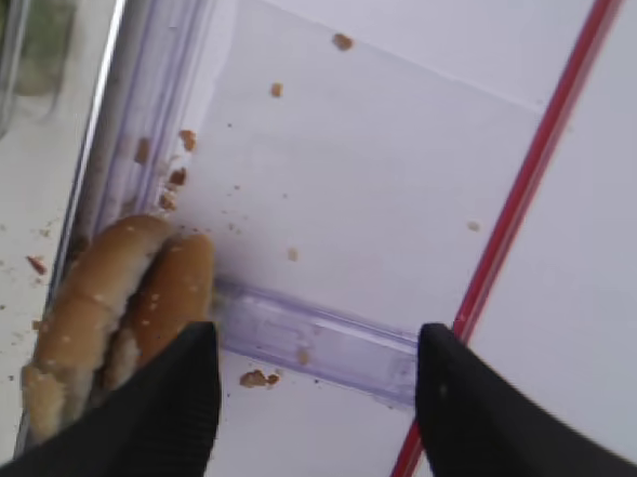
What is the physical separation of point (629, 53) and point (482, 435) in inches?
8.26

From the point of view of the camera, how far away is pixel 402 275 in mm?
252

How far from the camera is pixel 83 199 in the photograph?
243 millimetres

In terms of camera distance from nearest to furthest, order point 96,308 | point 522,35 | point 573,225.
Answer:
point 96,308 < point 522,35 < point 573,225

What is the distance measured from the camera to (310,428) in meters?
0.275

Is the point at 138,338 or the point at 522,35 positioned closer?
the point at 138,338

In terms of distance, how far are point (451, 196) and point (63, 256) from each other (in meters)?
0.182

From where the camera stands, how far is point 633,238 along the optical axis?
0.245m

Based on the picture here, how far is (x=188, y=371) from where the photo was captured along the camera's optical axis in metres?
0.097

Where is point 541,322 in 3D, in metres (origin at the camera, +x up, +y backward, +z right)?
(-0.040, -0.257, 0.107)

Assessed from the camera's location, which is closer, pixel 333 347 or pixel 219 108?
pixel 219 108

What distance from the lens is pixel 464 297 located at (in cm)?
25.5

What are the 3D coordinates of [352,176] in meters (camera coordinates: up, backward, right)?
(0.028, -0.240, 0.015)

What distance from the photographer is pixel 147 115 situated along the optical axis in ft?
0.768

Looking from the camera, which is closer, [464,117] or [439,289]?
[464,117]

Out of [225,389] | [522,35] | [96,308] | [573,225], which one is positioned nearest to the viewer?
[96,308]

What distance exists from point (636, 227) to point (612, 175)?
28mm

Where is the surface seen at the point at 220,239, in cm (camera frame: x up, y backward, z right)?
(0.0, -24.9, -4.6)

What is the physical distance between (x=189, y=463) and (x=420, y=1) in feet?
0.646

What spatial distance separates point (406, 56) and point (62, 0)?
0.473 feet

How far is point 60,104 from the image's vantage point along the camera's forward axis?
0.232m

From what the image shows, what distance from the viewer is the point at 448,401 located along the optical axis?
0.096 meters

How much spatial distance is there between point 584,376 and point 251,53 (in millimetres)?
221
